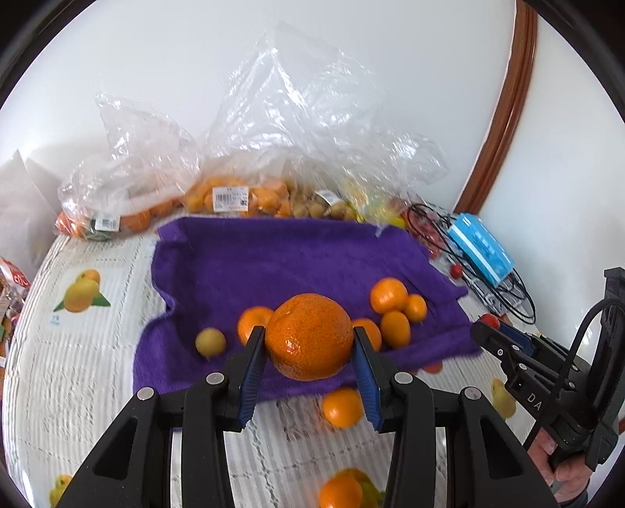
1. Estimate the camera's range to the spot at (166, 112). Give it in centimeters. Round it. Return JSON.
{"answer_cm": 29}
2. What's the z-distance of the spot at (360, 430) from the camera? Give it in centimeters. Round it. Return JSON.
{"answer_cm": 17}
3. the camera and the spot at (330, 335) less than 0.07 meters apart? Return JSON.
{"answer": false}
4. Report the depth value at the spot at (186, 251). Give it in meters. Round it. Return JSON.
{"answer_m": 0.24}
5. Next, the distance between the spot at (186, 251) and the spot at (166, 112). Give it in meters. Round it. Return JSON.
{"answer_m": 0.28}
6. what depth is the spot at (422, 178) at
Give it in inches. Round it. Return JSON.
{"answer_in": 11}
